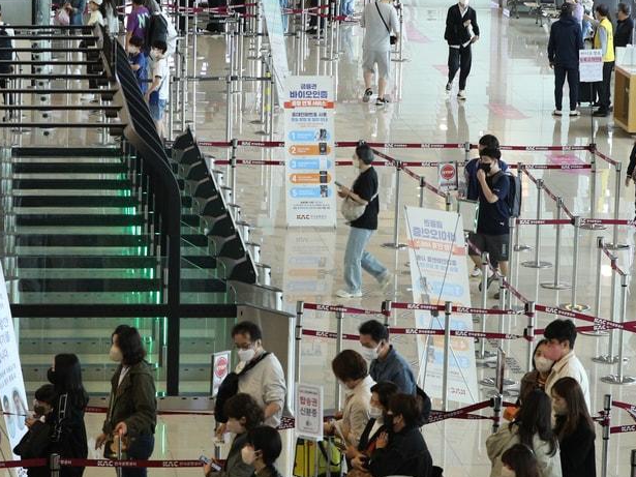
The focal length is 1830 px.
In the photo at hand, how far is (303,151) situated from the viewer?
60.8 ft

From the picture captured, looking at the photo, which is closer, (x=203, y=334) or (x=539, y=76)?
(x=203, y=334)

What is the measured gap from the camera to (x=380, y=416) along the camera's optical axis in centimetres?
991

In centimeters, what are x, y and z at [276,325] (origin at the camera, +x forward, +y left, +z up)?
(1219, 28, -58)

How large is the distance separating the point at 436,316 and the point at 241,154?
9.34 metres

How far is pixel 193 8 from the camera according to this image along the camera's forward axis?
104 ft

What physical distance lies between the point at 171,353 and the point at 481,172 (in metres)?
3.47

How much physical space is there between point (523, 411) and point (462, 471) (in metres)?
3.11

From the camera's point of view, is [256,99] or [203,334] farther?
[256,99]

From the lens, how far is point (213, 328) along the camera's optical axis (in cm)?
1371

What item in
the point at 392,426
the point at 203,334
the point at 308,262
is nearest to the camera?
the point at 392,426

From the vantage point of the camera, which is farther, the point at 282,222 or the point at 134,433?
the point at 282,222

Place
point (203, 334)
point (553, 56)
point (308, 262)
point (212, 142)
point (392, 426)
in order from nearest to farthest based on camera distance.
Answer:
point (392, 426), point (203, 334), point (308, 262), point (212, 142), point (553, 56)

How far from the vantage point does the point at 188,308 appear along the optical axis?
13.7 meters

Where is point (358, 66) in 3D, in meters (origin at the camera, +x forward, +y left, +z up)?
(30.09, -0.66, 2.79)

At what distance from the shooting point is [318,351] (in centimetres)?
1501

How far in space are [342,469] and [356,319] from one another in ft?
15.2

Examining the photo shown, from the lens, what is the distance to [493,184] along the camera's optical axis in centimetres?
1566

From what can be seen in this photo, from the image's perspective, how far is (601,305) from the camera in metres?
16.7

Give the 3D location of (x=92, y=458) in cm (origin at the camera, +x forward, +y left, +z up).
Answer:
(1144, 142, -138)

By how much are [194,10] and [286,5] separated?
313 centimetres

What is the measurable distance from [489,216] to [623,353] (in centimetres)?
164

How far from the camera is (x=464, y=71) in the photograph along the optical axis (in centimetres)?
2642
